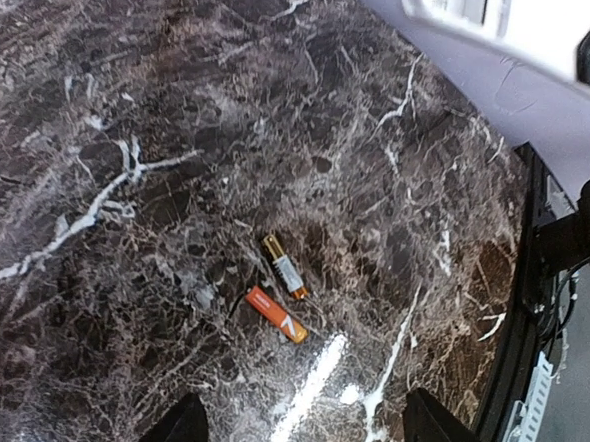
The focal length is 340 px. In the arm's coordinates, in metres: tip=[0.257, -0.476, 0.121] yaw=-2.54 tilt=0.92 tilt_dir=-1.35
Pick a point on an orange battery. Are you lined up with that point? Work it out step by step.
Orange battery: at (257, 298)
Spot straight below the gripper: (227, 388)
Offset right in the image: about 0.015 m
Offset up in the image: about 0.053 m
Image right, in the arm's axes = (cos(yaw), sin(yaw)) = (cos(-2.54), sin(-2.54)) = (-0.824, -0.566)
Image up, in the arm's axes = (-sin(yaw), cos(yaw)) = (0.566, -0.824)
Move = offset right * image right + offset up * image up = 0.015 * (-0.824, -0.566) + 0.053 * (0.566, -0.824) = (0.018, -0.052) m
Target = tip + move = (0.257, -0.476) + (0.018, -0.052) = (0.275, -0.528) m
Distance to move = sqrt(0.018^2 + (-0.052)^2) = 0.055 m
Lined up (within 0.02 m)? 0.055 >= 0.02, so no
